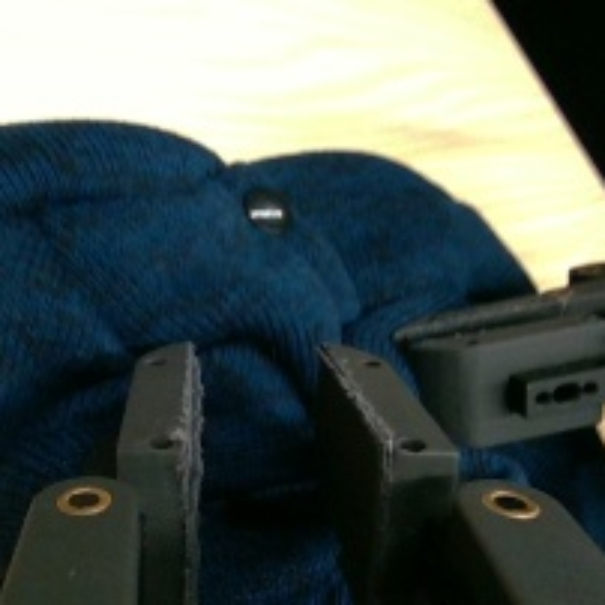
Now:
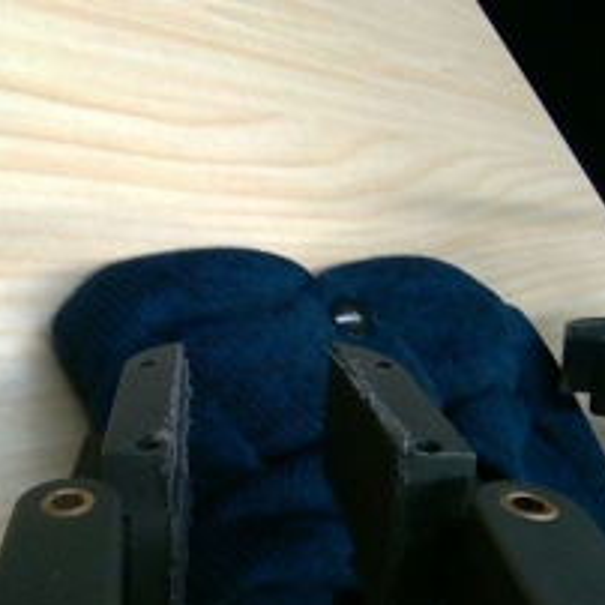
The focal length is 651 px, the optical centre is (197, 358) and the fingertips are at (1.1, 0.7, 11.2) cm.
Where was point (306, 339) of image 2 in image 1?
[204, 227]
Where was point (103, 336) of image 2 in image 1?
out of view
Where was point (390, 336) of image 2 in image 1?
[312, 234]
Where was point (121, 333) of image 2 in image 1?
out of view
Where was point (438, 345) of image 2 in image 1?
[365, 245]
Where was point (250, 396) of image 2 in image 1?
[123, 287]
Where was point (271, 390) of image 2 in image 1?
[150, 282]
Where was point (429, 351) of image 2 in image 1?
[354, 252]
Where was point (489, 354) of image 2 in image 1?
[425, 252]
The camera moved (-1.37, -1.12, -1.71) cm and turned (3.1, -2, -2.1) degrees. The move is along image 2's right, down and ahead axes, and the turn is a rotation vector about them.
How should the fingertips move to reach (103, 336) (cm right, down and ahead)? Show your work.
Match in image 1: out of view, so can't triangulate
Estimated depth ≈ 11.8 cm
Right of the camera = (x - centre x) * depth / focal length = (103 - 197) * 11.8 / 651 = -1.7 cm
Down from the camera = (y - centre y) * depth / focal length = (336 - 358) * 11.8 / 651 = -0.4 cm
From the fingertips = (right, down, depth) - fingertips = (-1.7, -0.4, 11.8) - (1.1, 0.7, 11.2) = (-2.8, -1.1, 0.6) cm
Would the fingertips close on that exact spot? maybe
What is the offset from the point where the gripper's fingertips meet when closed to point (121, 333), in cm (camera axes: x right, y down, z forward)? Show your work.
Match in image 1: out of view, so can't triangulate
Estimated depth ≈ 11.5 cm
Right of the camera = (x - centre x) * depth / focal length = (121 - 197) * 11.5 / 651 = -1.3 cm
Down from the camera = (y - centre y) * depth / focal length = (333 - 358) * 11.5 / 651 = -0.4 cm
From the fingertips = (right, down, depth) - fingertips = (-1.3, -0.4, 11.5) - (1.1, 0.7, 11.2) = (-2.4, -1.1, 0.3) cm
Would the fingertips close on that exact spot? maybe
